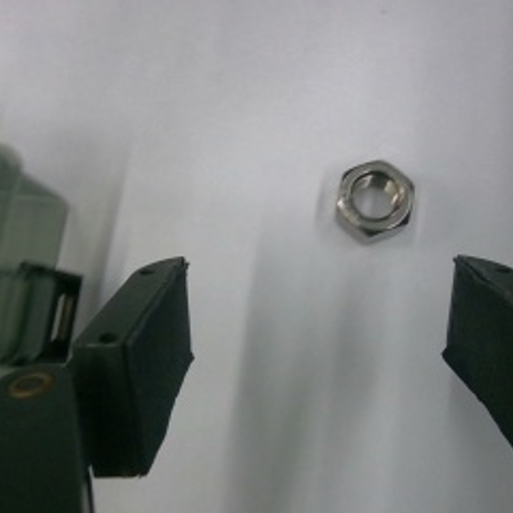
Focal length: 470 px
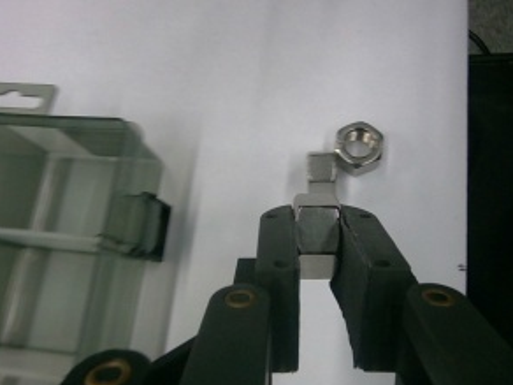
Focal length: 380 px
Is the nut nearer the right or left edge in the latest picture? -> right
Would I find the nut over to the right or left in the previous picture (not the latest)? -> right
